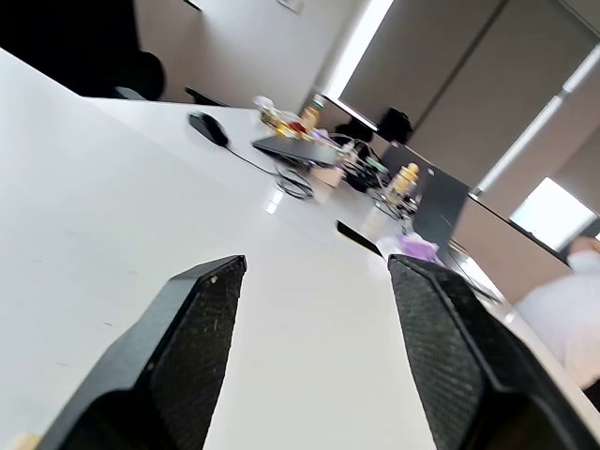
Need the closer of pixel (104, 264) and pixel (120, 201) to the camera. pixel (104, 264)
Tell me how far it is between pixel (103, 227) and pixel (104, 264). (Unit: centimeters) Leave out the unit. 5
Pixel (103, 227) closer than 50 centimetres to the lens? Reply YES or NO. YES
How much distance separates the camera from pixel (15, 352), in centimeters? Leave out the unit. 16
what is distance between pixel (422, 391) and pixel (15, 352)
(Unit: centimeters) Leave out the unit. 22
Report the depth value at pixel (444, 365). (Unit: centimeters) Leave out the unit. 6
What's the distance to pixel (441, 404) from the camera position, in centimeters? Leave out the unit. 6
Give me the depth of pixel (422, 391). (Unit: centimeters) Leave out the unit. 7
